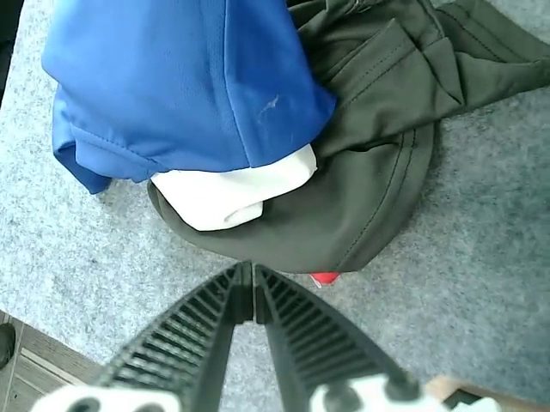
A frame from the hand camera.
Of the two, the red shirt near (324, 280) and the blue shirt near (180, 76), which is closest to the camera?
Options: the blue shirt | the red shirt
Answer:
the blue shirt
What is the depth value of the white shirt near (225, 195)?
Options: 11.8 cm | 21.5 cm
Answer:
21.5 cm
Which is farther from the spot the photo was taken from, pixel (217, 302) or the olive shirt near (379, 145)?
Options: pixel (217, 302) | the olive shirt near (379, 145)
Answer:
the olive shirt near (379, 145)
Depth reading at pixel (240, 221)?
Options: 22.6 cm | 13.9 cm
Answer:
22.6 cm
Can you measure the blue shirt near (180, 76) to pixel (223, 291)?
Options: 19.2 cm | 10.5 cm
Answer:
10.5 cm
Depth of pixel (223, 291) from the viewer?
Options: 1.3 cm | 5.6 cm | 2.7 cm | 11.5 cm
Answer:
11.5 cm
Let me know how far beyond pixel (131, 26) pixel (318, 149) sits along the viewing direction.
Options: 5.2 cm | 8.6 cm | 3.2 cm
Answer:
5.2 cm
What distance is pixel (245, 217) from the camera at?
Options: 12.5 cm | 22.6 cm | 7.0 cm | 40.6 cm
Answer:
22.6 cm
